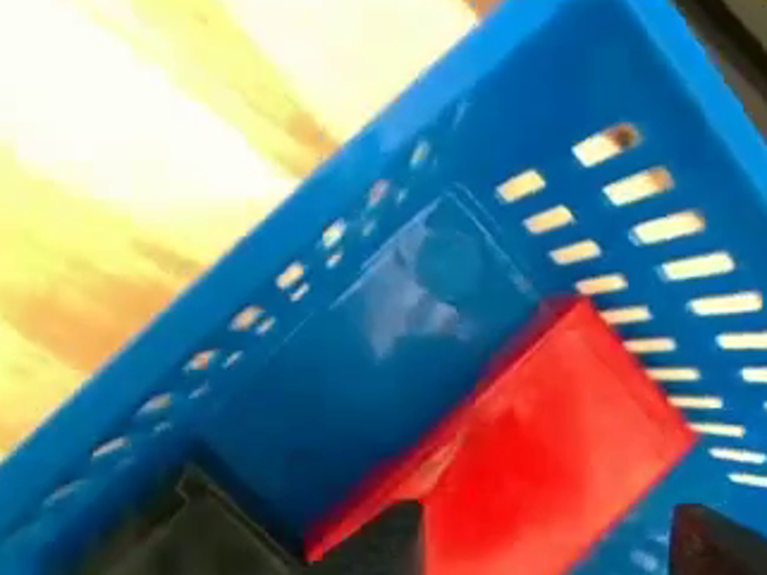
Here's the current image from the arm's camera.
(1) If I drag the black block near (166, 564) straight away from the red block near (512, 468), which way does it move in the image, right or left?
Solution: left
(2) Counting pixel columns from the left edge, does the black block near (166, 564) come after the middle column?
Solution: no
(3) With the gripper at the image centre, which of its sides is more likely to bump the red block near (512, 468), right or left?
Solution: right
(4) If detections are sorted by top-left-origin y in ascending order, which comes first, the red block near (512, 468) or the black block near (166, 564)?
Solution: the red block
